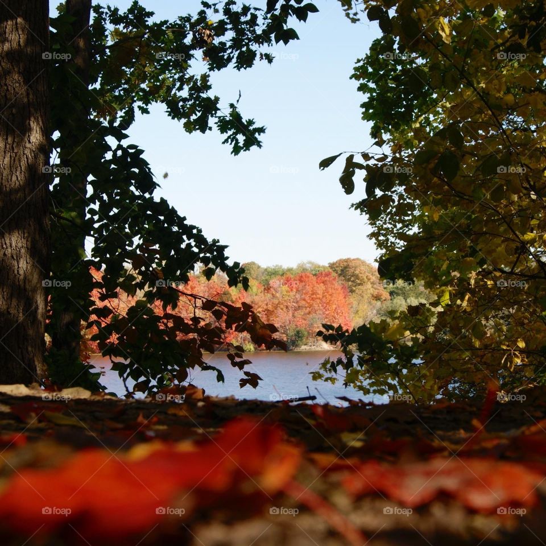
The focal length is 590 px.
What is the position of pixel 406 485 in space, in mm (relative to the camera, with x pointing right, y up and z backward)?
(251, -401, -1107)

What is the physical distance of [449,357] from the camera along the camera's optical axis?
5.20 metres

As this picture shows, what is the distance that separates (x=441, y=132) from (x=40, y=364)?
9.25 ft

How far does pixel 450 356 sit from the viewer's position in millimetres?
5191

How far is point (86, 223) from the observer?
15.9ft

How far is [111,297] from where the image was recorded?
477 cm

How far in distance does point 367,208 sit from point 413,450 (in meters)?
2.16

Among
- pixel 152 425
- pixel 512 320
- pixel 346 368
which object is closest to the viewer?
pixel 152 425

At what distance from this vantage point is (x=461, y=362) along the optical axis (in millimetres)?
5199

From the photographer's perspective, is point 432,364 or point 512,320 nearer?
point 432,364

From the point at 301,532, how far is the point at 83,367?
188 inches

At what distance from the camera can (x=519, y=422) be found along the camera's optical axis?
1983 millimetres

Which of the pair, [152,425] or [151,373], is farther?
[151,373]

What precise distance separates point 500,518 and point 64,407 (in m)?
1.54

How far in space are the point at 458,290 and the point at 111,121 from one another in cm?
331

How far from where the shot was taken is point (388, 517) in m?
1.04

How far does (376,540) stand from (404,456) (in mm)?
298

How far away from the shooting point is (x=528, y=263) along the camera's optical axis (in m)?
4.73

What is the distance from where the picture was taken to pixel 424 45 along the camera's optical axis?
3.37m

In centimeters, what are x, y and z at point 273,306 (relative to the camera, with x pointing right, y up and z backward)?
(6, -225, -3903)

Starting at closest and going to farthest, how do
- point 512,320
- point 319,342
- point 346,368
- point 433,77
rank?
point 433,77
point 346,368
point 512,320
point 319,342

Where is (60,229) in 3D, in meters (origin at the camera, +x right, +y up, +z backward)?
(-1.92, 0.39, -5.30)

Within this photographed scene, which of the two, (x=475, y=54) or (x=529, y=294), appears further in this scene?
(x=529, y=294)
